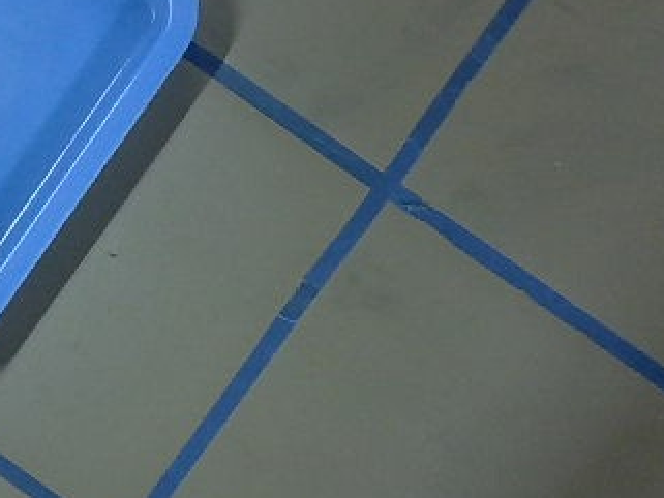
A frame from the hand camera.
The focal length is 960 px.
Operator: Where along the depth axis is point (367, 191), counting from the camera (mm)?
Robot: 490
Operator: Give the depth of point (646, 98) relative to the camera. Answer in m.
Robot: 0.488
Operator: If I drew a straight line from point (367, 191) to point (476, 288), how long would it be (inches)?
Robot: 2.9
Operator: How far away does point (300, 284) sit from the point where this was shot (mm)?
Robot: 495
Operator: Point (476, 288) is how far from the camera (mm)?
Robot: 497
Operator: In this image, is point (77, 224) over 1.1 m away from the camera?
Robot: No
